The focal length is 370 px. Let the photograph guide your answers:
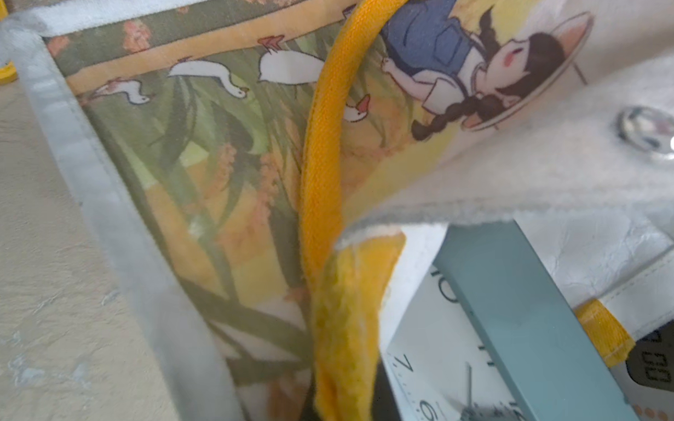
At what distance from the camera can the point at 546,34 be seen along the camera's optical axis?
0.108 meters

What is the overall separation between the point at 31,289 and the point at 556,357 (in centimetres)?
25.9

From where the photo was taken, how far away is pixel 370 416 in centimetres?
7.1

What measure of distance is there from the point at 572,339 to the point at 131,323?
0.223 m

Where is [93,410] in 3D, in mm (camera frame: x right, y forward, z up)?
(-127, 217, -97)

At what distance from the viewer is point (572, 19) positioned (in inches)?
4.04

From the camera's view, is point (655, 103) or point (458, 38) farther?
point (458, 38)

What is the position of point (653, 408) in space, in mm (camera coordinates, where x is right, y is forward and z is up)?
(247, 294, -142)

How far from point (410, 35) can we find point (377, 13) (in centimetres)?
2.2

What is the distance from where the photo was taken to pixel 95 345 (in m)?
0.221

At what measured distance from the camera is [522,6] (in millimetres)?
120

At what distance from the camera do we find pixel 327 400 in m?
0.075

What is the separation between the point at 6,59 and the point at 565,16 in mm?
295

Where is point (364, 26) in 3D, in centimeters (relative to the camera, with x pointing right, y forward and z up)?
(1.3, 16.5, 8.3)

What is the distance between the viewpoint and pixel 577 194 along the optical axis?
58 mm

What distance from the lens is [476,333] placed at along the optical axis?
0.459 ft

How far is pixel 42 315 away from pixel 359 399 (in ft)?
0.715

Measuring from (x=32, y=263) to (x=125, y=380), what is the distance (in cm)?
8.0

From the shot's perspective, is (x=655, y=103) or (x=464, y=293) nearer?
(x=655, y=103)

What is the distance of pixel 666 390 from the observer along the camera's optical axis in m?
0.286
